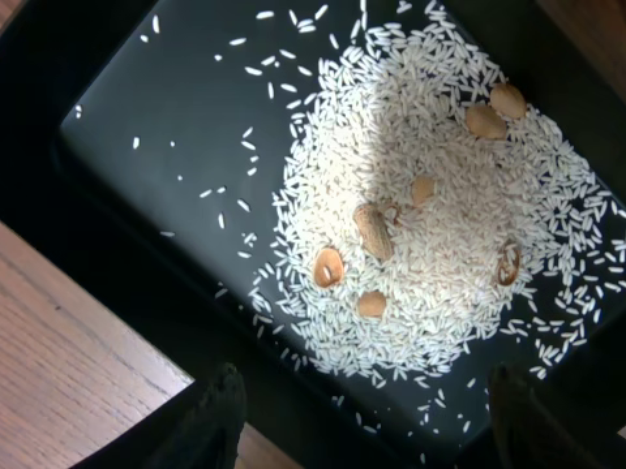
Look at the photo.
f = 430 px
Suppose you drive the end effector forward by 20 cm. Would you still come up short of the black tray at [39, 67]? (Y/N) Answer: N
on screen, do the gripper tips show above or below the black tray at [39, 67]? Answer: below
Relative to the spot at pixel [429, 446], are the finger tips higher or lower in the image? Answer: higher
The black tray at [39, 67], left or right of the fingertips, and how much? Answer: 4.7 in left
